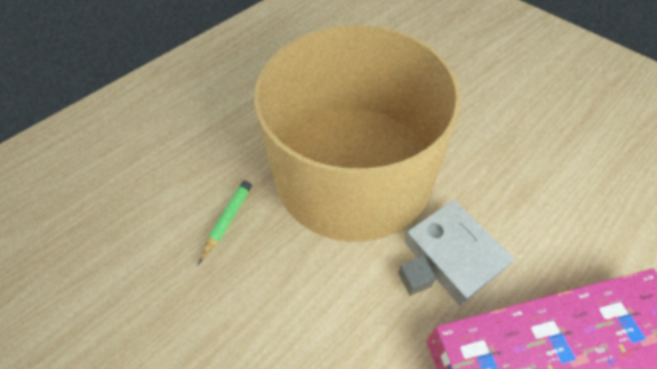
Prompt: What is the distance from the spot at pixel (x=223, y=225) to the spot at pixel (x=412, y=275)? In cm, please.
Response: approx. 25.6 centimeters

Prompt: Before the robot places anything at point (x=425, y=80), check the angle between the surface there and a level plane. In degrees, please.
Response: approx. 90 degrees

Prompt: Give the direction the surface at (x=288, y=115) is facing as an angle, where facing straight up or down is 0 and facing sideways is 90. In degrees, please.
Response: approx. 90 degrees

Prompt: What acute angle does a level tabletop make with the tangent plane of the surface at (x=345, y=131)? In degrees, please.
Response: approx. 0 degrees

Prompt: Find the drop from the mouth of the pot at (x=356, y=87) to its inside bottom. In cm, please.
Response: approx. 16.2 centimeters

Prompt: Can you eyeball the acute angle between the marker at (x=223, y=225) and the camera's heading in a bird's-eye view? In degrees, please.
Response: approx. 25 degrees

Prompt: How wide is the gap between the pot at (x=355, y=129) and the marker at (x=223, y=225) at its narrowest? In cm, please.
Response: approx. 3.3 centimeters

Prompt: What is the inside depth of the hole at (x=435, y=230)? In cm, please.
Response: approx. 1.4 centimeters

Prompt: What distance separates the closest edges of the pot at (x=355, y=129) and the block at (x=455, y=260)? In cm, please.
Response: approx. 1.6 centimeters

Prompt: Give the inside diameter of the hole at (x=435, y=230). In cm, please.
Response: approx. 2.2 centimeters

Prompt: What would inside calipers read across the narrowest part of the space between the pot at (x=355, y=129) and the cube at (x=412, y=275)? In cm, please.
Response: approx. 5.1 centimeters

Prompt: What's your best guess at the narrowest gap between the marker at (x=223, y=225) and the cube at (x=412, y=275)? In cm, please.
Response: approx. 23.5 centimeters

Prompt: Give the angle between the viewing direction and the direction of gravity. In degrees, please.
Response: approx. 32 degrees

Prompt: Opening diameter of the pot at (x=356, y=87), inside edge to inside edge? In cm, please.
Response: approx. 23.1 centimeters

